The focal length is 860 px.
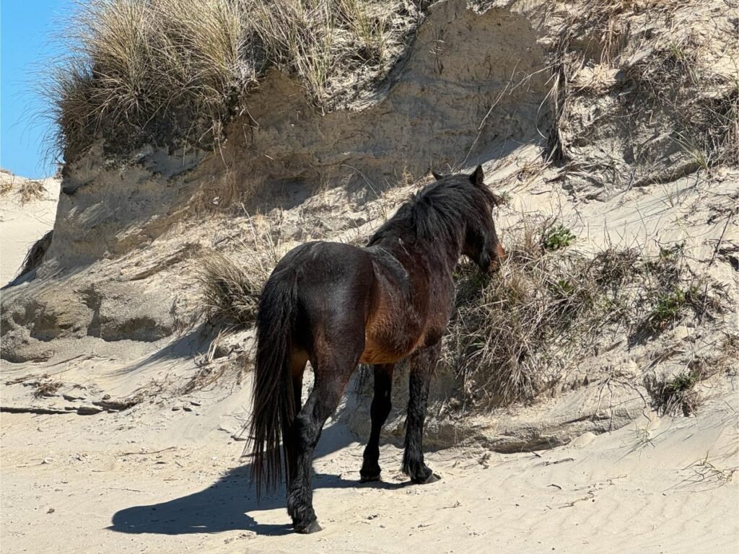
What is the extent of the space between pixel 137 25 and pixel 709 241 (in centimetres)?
787

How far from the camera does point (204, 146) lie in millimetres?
11125

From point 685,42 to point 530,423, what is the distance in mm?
4511

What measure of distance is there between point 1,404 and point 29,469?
7.78ft

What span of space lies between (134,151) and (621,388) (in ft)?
24.7

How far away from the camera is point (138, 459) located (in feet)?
27.2

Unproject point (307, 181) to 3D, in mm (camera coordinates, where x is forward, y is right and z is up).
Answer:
(11000, -793, 1228)

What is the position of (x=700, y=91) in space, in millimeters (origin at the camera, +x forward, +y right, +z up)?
(8469, 3273, 1838)

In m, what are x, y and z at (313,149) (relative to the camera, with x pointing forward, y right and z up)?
(10.84, -0.71, 1.61)

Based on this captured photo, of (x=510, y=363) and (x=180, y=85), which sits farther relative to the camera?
(x=180, y=85)

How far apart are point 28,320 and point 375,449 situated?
663 cm

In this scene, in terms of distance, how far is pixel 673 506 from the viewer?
5.28m

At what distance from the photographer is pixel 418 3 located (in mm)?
10867

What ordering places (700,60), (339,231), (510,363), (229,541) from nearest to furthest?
1. (229,541)
2. (510,363)
3. (700,60)
4. (339,231)

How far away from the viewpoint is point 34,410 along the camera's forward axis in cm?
1003

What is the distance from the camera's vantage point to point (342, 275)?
5746 millimetres

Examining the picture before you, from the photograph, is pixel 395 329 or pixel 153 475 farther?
pixel 153 475

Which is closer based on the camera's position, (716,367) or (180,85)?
(716,367)

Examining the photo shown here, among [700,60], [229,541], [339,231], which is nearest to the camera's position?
[229,541]

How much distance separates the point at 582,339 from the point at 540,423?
825 mm

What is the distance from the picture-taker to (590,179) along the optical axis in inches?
346

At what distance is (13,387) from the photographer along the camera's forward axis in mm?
10727

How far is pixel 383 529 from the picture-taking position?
5.67 m
